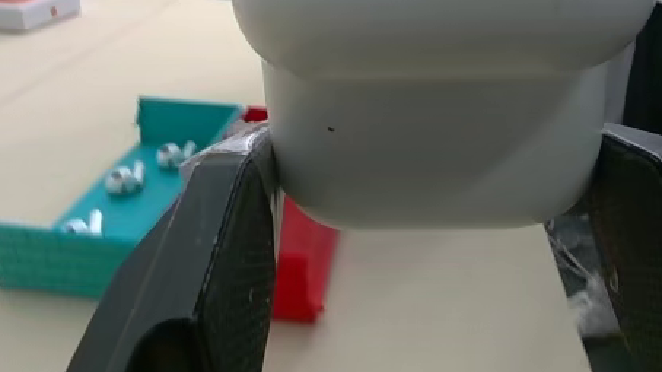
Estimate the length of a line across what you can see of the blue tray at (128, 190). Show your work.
Real span ≈ 17.0 cm
Endpoints: (7, 287), (236, 105)
Span in pixels = √((236 - 7)² + (287 - 105)²) = 293 px
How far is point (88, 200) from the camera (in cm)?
33.9
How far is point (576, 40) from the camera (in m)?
0.07
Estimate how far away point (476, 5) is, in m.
0.07
